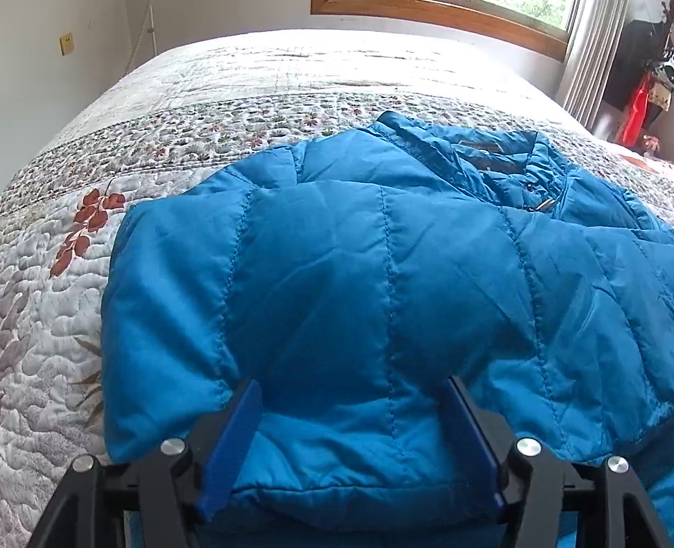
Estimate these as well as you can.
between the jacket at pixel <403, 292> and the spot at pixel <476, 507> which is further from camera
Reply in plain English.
The jacket at pixel <403, 292> is farther.
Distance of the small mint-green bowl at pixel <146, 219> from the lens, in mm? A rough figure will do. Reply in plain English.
I can't tell, because I don't see any small mint-green bowl.
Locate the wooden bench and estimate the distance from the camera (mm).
I don't see any wooden bench in this image.
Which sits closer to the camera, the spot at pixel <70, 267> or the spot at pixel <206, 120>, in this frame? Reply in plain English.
The spot at pixel <70, 267> is closer.
